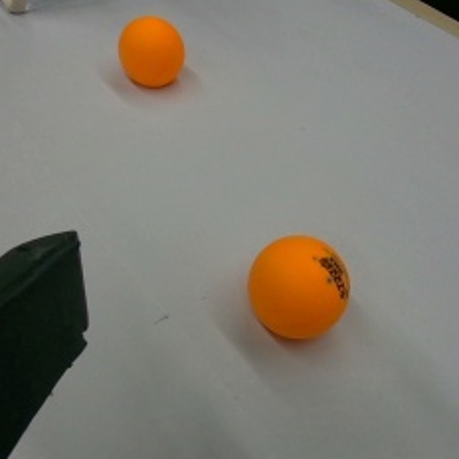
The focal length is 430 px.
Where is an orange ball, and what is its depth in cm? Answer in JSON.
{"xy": [299, 277], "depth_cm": 15.3}
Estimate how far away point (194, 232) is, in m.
0.20
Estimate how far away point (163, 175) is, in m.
0.22
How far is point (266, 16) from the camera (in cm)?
36.0
